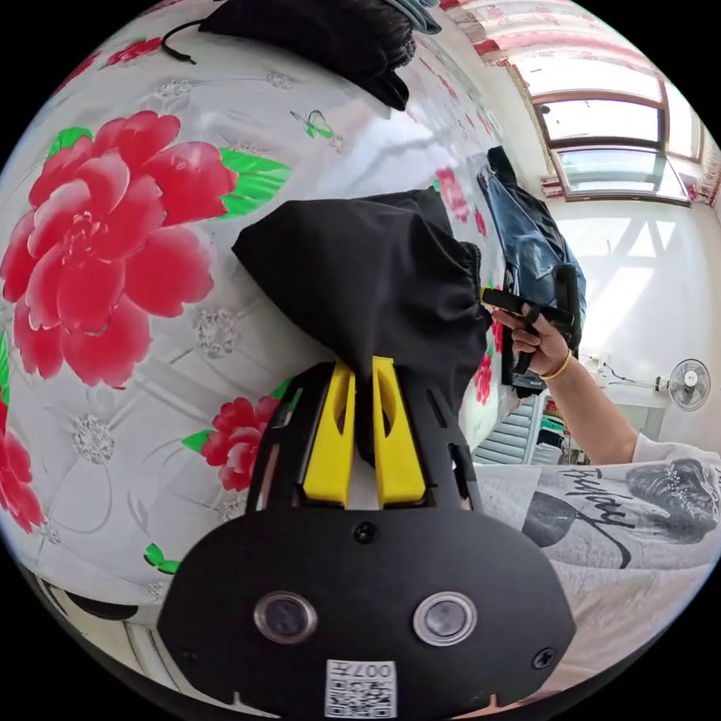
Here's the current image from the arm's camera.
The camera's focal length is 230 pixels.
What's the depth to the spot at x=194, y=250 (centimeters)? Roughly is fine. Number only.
13
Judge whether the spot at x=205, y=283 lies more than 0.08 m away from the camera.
Yes
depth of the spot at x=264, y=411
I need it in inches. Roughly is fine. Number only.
7
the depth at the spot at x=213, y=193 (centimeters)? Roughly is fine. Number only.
13
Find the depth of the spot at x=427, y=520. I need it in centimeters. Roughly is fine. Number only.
5
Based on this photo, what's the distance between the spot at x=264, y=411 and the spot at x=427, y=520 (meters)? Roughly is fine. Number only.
0.16
